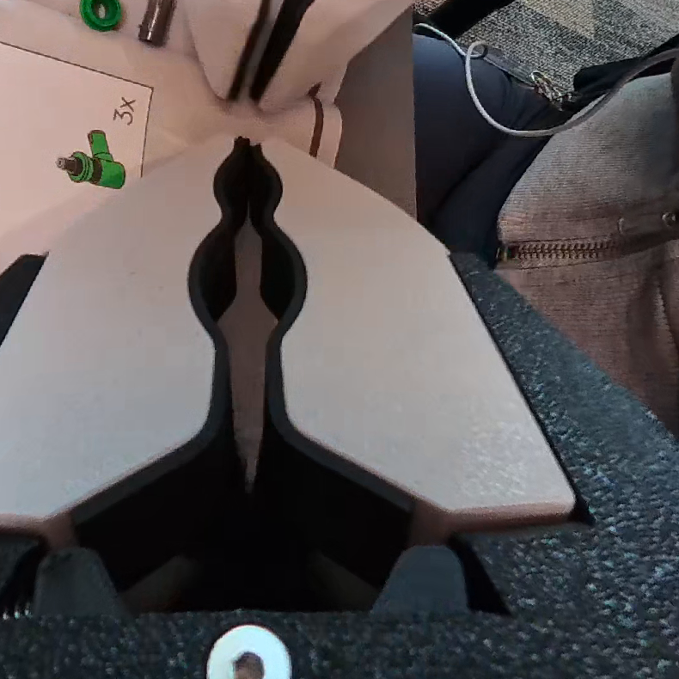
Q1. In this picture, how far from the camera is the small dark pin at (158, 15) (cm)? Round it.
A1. 12cm

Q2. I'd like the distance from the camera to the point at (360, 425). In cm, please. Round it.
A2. 8cm

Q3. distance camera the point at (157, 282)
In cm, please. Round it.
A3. 9cm

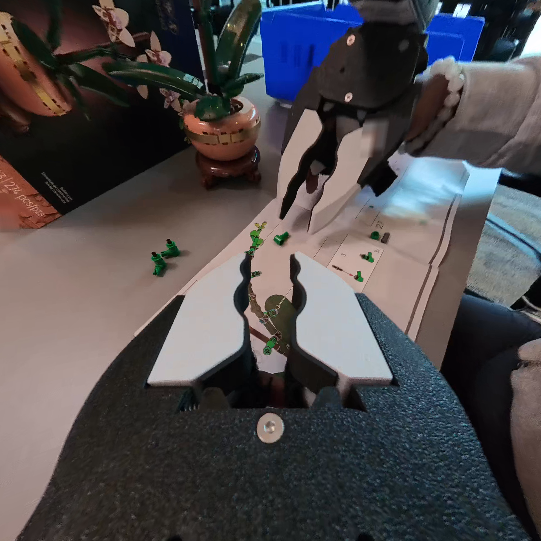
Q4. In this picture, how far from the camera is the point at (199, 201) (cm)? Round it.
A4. 26cm

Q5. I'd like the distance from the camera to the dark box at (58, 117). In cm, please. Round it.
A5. 21cm

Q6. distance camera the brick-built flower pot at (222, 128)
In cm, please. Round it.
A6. 22cm

